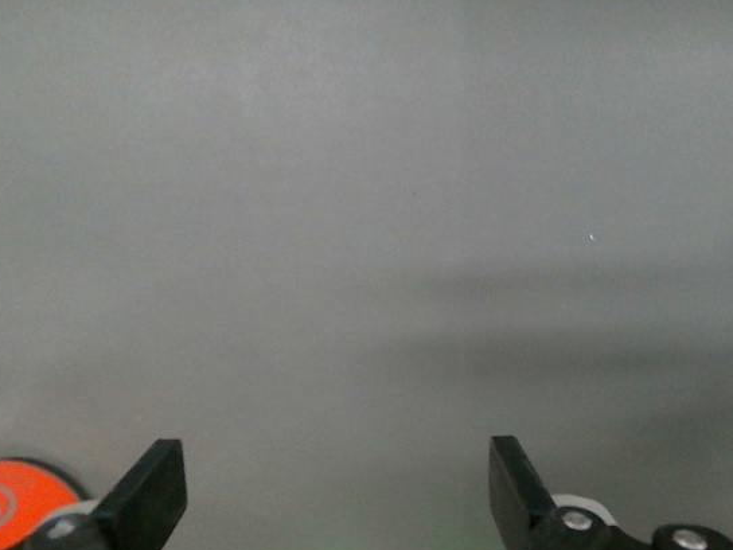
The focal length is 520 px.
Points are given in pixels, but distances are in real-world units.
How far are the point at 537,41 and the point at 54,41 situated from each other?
472 millimetres

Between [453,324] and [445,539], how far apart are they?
28.1 centimetres

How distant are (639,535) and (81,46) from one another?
2.714ft

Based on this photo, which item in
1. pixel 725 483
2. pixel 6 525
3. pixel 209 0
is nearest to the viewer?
pixel 209 0

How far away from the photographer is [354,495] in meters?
0.628

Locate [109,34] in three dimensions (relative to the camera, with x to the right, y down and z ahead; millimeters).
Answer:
(-252, -236, 508)

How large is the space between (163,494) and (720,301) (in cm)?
60.0

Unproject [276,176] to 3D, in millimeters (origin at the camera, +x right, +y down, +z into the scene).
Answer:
(-93, -101, 537)

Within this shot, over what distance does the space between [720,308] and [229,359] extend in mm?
540

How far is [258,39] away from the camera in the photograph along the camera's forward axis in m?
0.504

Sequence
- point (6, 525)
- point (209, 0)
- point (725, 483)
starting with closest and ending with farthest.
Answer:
point (209, 0)
point (6, 525)
point (725, 483)

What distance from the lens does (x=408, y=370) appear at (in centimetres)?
58.4

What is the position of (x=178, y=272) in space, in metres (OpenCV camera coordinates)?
(-0.204, -0.003, 0.566)

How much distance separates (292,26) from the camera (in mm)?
500

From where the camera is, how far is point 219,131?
527 millimetres

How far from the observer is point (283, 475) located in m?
0.625

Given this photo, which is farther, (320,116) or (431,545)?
(431,545)

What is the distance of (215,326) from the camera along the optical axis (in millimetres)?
580

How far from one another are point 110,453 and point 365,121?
49.1 cm

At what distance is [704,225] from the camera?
0.532 metres

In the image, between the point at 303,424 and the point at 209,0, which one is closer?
the point at 209,0

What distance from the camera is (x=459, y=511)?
2.061 feet

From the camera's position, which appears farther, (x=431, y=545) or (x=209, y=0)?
(x=431, y=545)
